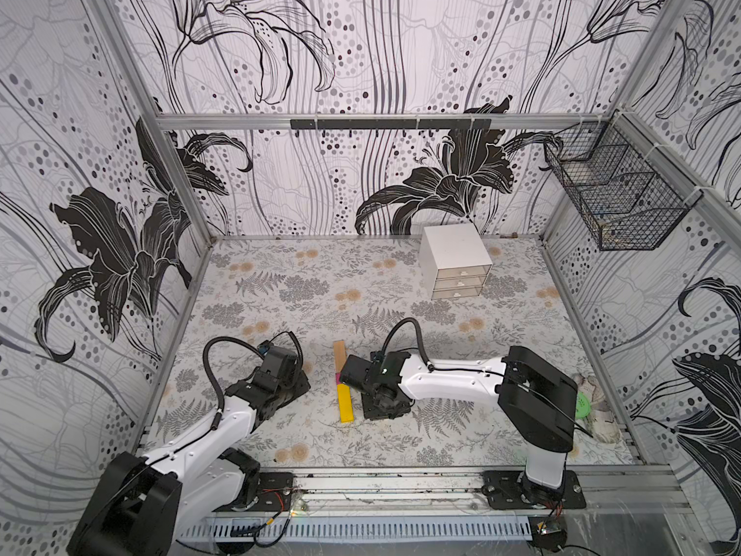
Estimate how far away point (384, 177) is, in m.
1.10
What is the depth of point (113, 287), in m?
0.81
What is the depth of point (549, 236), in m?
1.25
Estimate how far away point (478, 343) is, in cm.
98.4
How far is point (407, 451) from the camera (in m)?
0.81
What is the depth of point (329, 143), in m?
1.01
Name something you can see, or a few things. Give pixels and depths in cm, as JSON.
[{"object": "white drawer cabinet", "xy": [455, 260], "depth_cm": 98.1}]
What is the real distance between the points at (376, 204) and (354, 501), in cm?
82.5
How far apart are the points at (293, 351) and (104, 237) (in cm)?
48.3
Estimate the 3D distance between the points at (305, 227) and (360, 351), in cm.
50.0
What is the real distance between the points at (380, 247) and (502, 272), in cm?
40.0
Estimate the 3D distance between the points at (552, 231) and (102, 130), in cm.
130.7
